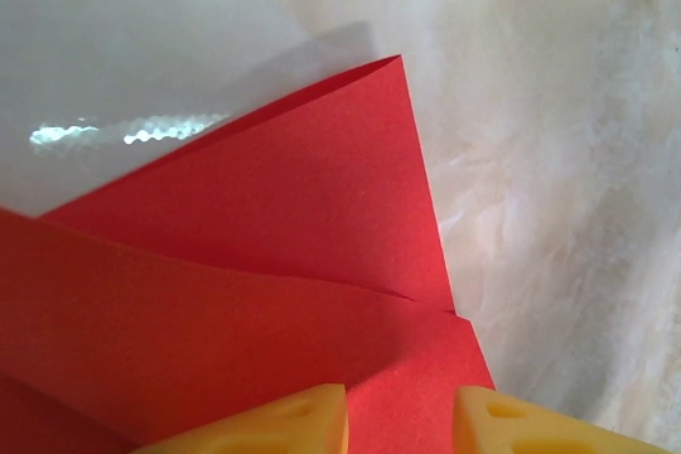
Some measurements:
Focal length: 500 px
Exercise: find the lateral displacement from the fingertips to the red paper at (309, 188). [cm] About 1.4 cm left.
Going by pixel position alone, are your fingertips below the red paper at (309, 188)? Yes.
